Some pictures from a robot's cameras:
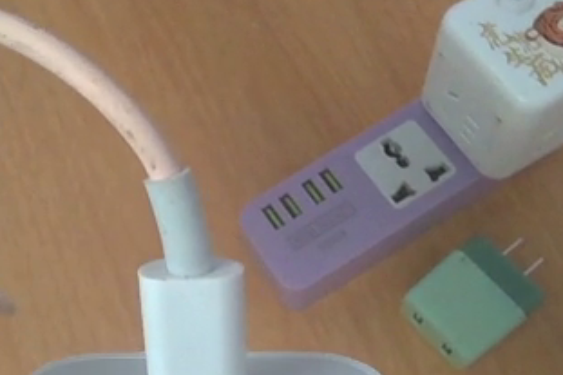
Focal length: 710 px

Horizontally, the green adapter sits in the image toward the right.
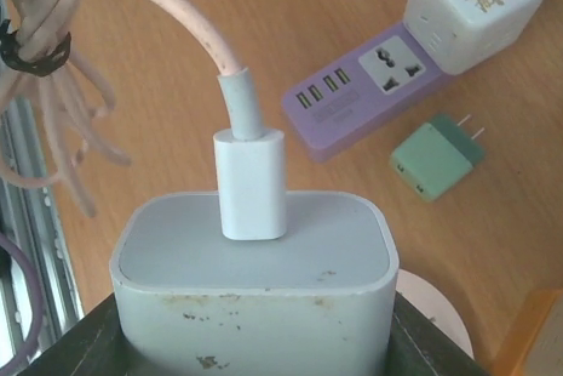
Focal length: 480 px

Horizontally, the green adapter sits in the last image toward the right.
